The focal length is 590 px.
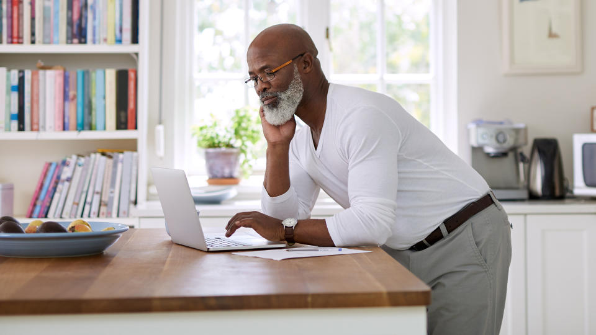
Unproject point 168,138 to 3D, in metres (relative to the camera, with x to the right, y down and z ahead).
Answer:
(-0.73, -0.16, 3.31)

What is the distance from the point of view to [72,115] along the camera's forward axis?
2.94 meters

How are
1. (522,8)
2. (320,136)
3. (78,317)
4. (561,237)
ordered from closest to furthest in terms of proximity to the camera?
(78,317) < (320,136) < (561,237) < (522,8)

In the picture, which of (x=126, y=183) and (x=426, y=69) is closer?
(x=126, y=183)

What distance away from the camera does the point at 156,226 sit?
271 cm

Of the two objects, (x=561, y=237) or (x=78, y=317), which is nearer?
(x=78, y=317)

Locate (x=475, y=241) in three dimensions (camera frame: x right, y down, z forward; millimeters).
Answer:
(492, 206, 1630)

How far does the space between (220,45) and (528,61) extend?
175 cm

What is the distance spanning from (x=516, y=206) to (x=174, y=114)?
1.87m

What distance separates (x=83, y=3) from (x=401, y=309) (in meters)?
2.56

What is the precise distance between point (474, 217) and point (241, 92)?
2063 millimetres

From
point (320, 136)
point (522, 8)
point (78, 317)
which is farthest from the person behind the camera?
point (522, 8)

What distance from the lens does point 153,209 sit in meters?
2.70

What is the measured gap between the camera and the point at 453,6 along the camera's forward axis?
3312 mm

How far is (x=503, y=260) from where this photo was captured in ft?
5.46

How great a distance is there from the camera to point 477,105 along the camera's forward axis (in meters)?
3.28

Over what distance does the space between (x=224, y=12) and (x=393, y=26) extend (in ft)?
3.26

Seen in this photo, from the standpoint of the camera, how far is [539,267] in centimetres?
274

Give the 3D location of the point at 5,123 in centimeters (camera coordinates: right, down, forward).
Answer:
(-146, -22, 293)

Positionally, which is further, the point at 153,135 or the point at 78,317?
the point at 153,135

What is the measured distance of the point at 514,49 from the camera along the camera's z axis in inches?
128

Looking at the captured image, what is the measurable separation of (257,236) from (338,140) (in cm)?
36

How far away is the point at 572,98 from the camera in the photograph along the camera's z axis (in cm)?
327
